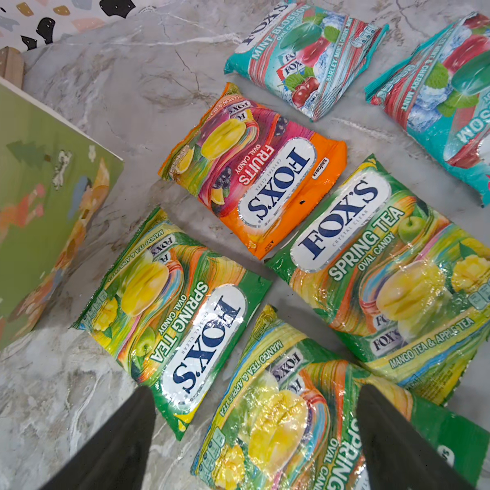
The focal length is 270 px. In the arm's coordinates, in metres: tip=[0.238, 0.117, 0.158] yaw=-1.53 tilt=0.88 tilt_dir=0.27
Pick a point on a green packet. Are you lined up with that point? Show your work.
Green packet: at (170, 308)
Where the gripper would land if it went straight down: (295, 379)
Error right in the image ≈ -0.107 m
Error up in the image ≈ 0.052 m
Image right, in the arm's axes = (cos(yaw), sin(yaw)) = (cos(-1.53), sin(-1.53)) = (0.041, -0.999)
Image up, in the arm's axes = (-sin(yaw), cos(yaw)) = (0.999, 0.041)
Move = error right × image right + error up × image up = -0.107 × (0.041, -0.999) + 0.052 × (0.999, 0.041) = (0.048, 0.109) m
Target = tip + move = (0.238, 0.117) + (0.048, 0.109) = (0.286, 0.226) m
Length of the move = √(0.048² + 0.109²) = 0.119 m
Lined up (within 0.02 m)? 0.119 ≥ 0.02, so no
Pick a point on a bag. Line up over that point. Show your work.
Bag: at (309, 48)
Where the gripper would land if it went straight down: (295, 379)
Error right in the image ≈ 0.035 m
Error up in the image ≈ 0.301 m
Image right, in the arm's axes = (cos(yaw), sin(yaw)) = (cos(-1.53), sin(-1.53)) = (0.041, -0.999)
Image up, in the arm's axes = (-sin(yaw), cos(yaw)) = (0.999, 0.041)
Move = error right × image right + error up × image up = 0.035 × (0.041, -0.999) + 0.301 × (0.999, 0.041) = (0.302, -0.023) m
Target = tip + move = (0.238, 0.117) + (0.302, -0.023) = (0.540, 0.094) m
Length of the move = √(0.302² + (-0.023)²) = 0.303 m
Lined up before moving (within 0.02 m)? 0.303 ≥ 0.02, so no
